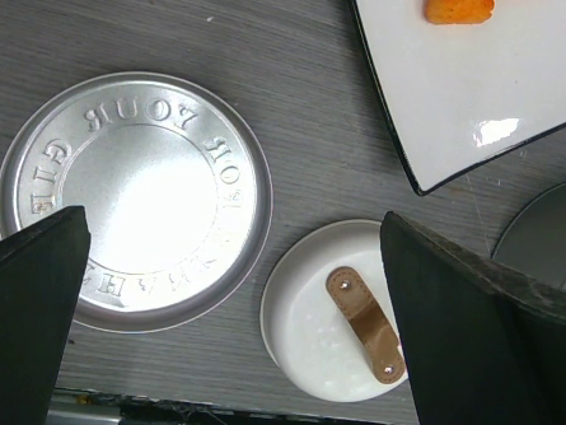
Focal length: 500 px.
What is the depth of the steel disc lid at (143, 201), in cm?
27.0
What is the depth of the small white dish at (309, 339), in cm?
29.5
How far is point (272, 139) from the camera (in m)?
0.273
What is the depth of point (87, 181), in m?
0.257
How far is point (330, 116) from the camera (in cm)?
27.7
